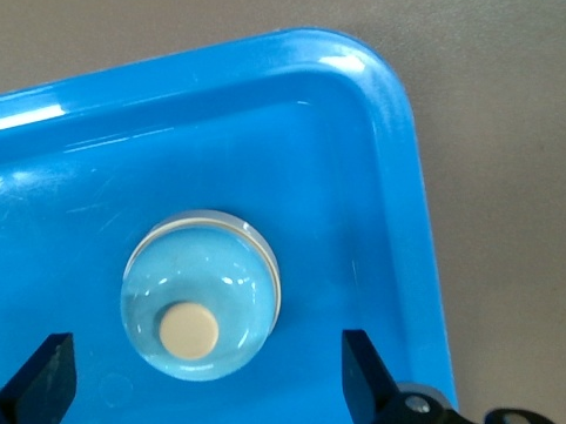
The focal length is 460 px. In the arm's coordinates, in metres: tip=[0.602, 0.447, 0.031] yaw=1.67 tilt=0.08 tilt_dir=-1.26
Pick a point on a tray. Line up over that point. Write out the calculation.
Tray: pixel (8, 204)
Spot straight below the gripper: (207, 339)
Offset right in the picture ≈ -0.088 m
Offset up in the picture ≈ 0.044 m
Picture right, in the arm's axes = (cos(yaw), sin(yaw)) = (cos(1.67), sin(1.67)) = (-0.099, 0.995)
Picture up, in the arm's axes = (-sin(yaw), cos(yaw)) = (-0.995, -0.099)
Move = offset right × picture right + offset up × picture up = -0.088 × (-0.099, 0.995) + 0.044 × (-0.995, -0.099) = (-0.035, -0.092) m
Target = tip + move = (0.602, 0.447) + (-0.035, -0.092) = (0.567, 0.355) m
Length of the move = √((-0.035)² + (-0.092)²) = 0.098 m
Lined up before moving (within 0.02 m)? 0.098 ≥ 0.02, so no
